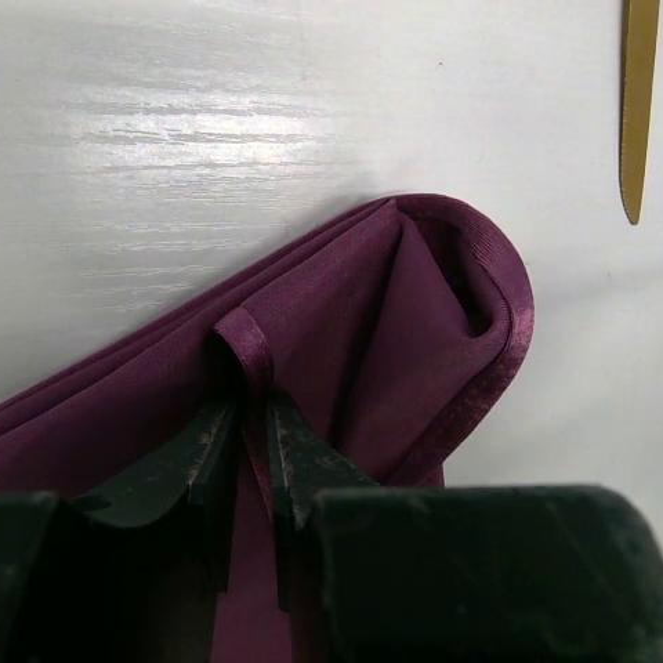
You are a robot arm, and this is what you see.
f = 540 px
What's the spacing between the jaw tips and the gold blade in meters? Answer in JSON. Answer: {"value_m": 0.198}
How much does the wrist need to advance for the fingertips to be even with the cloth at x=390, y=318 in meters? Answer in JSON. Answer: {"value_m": 0.025}
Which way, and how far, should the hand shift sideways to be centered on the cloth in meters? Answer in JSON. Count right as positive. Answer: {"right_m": 0.041}
